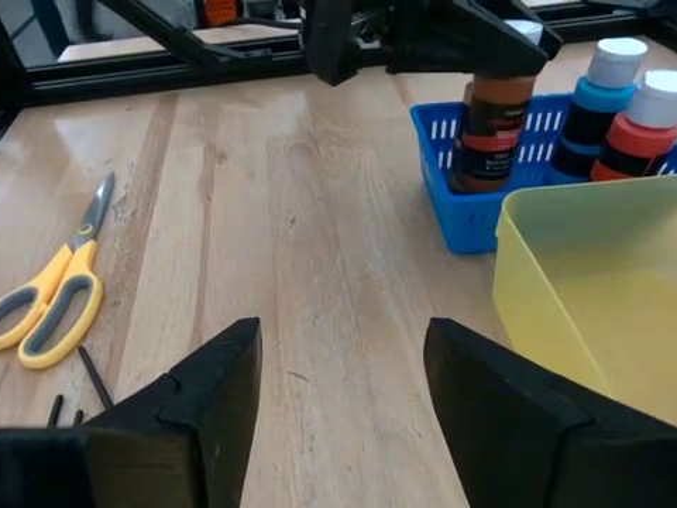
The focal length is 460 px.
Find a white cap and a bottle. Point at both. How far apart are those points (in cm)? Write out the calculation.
White cap: pixel (666, 86), depth ≈ 24.2 cm
Bottle: pixel (648, 127), depth ≈ 25.6 cm
Gap in the image plane ≈ 1.8 cm
Depth gap = 25.6 - 24.2 = 1.4 cm
Distance = sqrt(gap in the image plane^2 + depth gap^2) = sqrt(1.8^2 + 1.4^2) = 2.3 cm
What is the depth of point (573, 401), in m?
0.065
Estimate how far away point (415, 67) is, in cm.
26.1
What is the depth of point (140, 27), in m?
0.475
